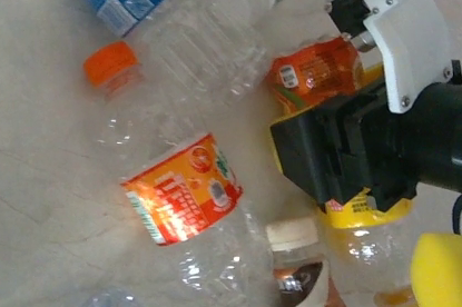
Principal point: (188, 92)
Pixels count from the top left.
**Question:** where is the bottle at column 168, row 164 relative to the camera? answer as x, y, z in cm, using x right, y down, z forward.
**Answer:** (-1.0, 3.7, 22.8)

